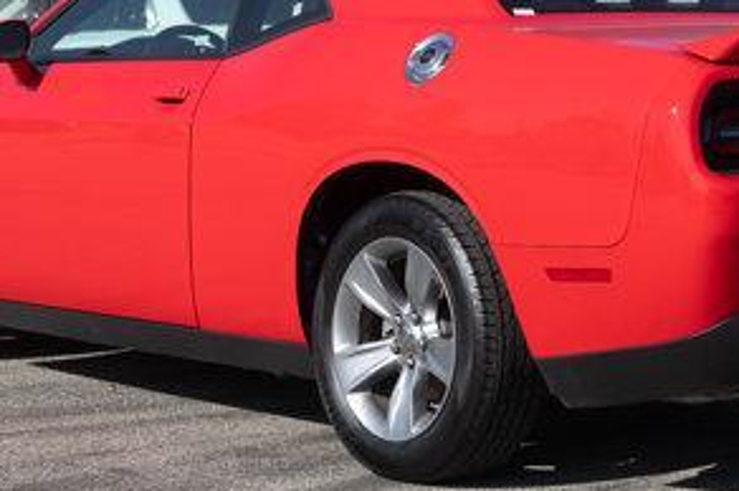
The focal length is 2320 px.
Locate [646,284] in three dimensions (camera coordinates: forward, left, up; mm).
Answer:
(5326, -639, -91)

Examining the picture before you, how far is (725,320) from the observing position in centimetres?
528

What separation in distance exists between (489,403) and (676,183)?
82cm

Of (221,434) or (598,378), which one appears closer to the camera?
(598,378)

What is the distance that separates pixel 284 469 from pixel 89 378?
72.4 inches

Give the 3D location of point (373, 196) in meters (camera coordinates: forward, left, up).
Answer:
(6.22, -0.01, 0.13)

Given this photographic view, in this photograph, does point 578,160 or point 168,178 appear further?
point 168,178

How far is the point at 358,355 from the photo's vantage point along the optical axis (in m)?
6.11

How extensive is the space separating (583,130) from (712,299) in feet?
1.65

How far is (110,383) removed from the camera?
780 centimetres

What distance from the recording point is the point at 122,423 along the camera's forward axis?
697cm

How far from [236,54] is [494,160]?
1243 millimetres

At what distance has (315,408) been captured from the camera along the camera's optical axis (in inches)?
283

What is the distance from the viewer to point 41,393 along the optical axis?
24.8 feet

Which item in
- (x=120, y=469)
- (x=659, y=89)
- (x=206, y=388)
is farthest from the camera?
(x=206, y=388)

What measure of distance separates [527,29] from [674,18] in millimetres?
576

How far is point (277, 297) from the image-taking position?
20.9ft

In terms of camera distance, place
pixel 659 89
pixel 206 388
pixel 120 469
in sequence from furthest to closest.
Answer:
pixel 206 388
pixel 120 469
pixel 659 89

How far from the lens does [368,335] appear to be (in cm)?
612

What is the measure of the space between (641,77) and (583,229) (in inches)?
15.1

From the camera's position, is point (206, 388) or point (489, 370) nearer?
point (489, 370)

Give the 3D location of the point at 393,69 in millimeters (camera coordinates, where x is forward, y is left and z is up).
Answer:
(5979, -62, 454)

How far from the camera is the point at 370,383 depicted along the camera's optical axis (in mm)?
6097
